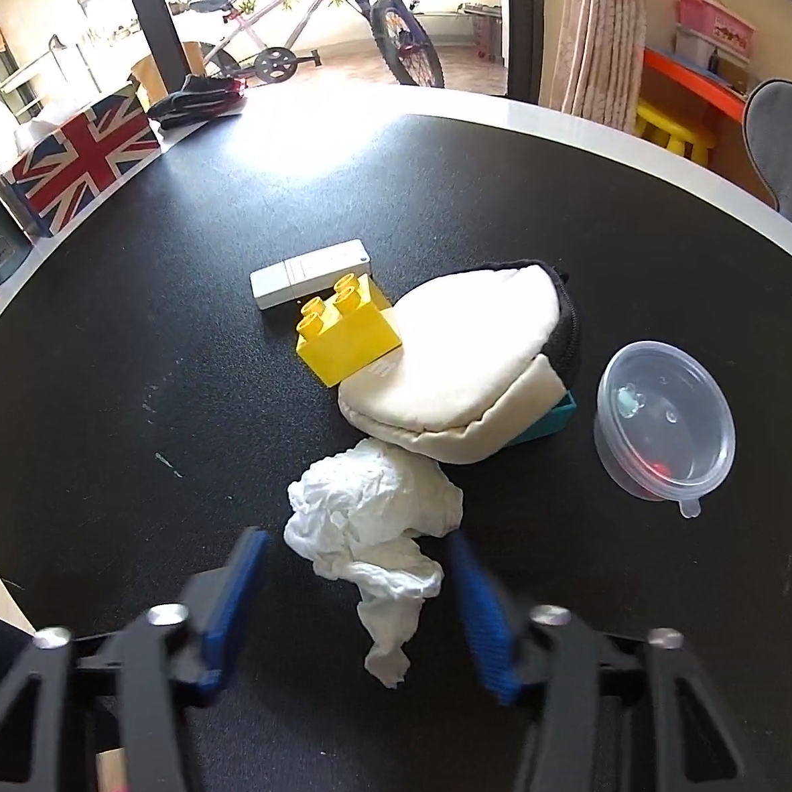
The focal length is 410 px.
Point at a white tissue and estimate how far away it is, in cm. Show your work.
Location: (361, 503)
Opposite edges: (285, 526), (440, 584)
Size in the image = √((440 - 285)² + (584 - 526)²) = 165 px
Real size ≈ 4.5 cm
Distance = focal length × real size / size in the image = 410 × 4.5 / 165 = 11.2 cm
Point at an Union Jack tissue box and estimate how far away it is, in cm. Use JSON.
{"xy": [104, 140], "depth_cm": 28.1}
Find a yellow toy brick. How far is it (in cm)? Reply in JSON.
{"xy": [342, 334], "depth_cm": 13.3}
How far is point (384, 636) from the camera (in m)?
0.102
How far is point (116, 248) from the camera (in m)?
0.248
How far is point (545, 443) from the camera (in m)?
0.139
